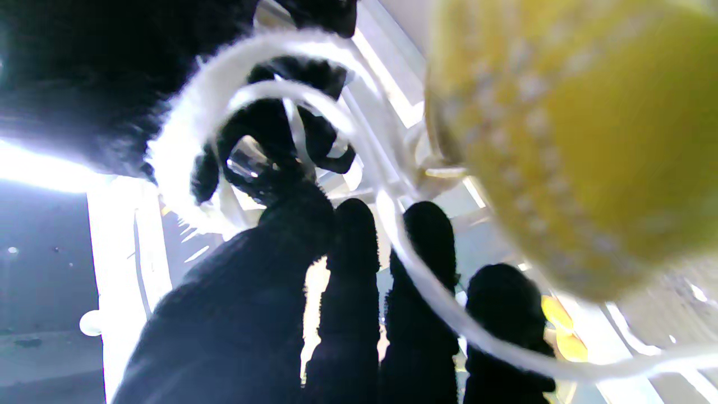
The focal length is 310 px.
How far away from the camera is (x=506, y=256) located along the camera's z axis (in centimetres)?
42.1

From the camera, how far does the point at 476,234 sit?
44.9cm

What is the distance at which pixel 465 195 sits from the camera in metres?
0.47

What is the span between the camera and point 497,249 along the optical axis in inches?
16.92

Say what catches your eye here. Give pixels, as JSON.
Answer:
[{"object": "lace strand", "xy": [438, 302]}]
